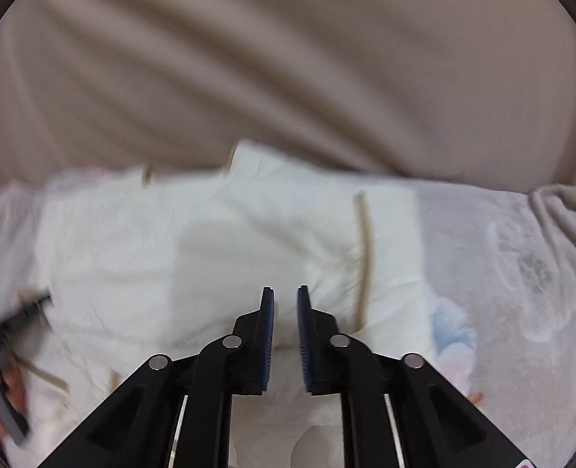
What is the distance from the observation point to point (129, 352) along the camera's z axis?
17.5cm

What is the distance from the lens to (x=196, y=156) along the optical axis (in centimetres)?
27.2

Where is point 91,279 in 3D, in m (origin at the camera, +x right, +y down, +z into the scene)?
(-0.268, 0.061, 0.242)

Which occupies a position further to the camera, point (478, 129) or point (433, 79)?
point (478, 129)

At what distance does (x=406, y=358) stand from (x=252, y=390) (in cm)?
5.2

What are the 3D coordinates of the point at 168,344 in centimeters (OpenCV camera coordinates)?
(-10.5, 9.7, 17.8)

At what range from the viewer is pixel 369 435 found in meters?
0.039

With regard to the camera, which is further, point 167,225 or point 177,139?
point 167,225

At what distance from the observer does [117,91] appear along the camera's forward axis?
0.192 metres

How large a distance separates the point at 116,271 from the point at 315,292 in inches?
9.99

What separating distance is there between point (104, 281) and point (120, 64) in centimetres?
26.4

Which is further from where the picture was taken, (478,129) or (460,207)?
(460,207)

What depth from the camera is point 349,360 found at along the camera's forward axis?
6.7 cm

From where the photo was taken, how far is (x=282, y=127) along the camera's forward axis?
241mm

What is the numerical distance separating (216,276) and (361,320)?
13.3 centimetres

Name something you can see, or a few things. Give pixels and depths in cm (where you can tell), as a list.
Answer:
- jacket [207, 255]: 23.4 cm
- blanket [518, 286]
- curtain [284, 72]: 18.7 cm

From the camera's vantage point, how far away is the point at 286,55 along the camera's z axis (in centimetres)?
17.3

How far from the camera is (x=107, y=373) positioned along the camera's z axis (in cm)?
15.9
